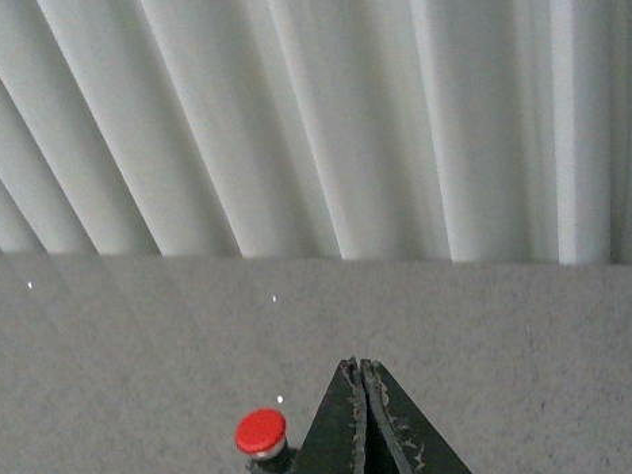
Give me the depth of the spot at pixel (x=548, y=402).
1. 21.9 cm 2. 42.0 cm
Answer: 2
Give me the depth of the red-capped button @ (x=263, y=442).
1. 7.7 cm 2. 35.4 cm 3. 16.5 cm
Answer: 2
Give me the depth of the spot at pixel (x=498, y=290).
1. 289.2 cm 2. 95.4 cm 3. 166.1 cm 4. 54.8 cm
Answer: 4
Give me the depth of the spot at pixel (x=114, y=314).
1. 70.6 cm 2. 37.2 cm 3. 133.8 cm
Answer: 1
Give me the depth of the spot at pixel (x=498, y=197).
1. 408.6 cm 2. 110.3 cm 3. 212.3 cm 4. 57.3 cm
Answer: 4
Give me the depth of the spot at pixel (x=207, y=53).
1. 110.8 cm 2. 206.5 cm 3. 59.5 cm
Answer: 3
